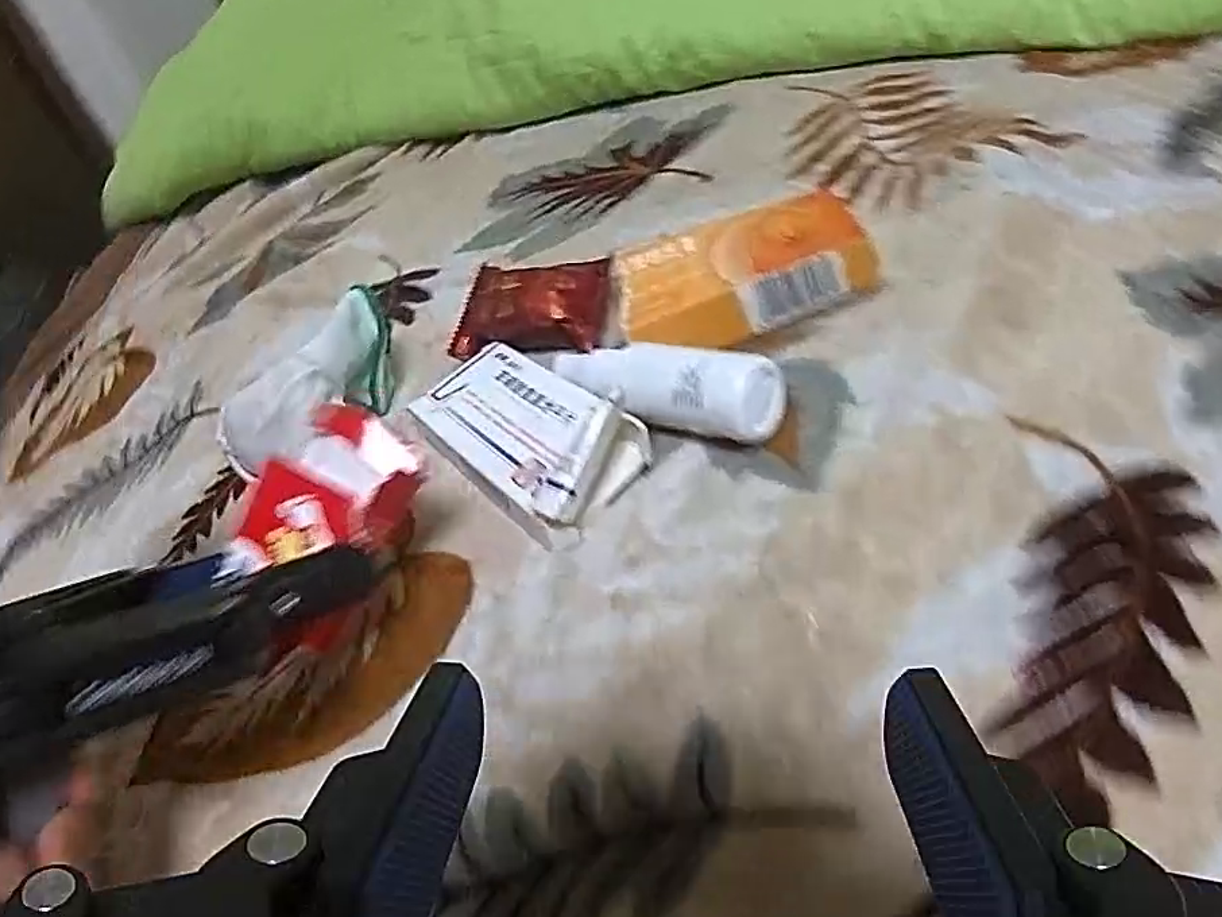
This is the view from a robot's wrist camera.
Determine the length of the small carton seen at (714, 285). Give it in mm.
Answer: 103
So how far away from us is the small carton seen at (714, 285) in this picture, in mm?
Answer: 320
